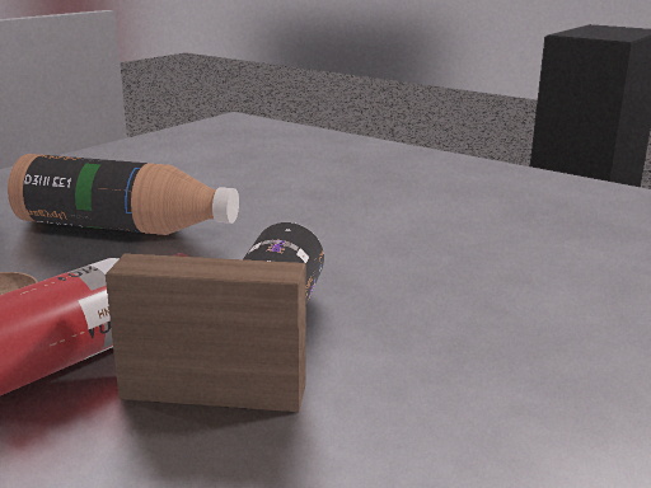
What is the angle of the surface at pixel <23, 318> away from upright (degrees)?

49

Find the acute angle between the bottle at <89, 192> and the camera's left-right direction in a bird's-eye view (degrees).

14

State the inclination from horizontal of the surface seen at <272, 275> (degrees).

0

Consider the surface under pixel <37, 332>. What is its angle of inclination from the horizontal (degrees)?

63

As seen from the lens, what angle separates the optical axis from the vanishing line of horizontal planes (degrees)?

22

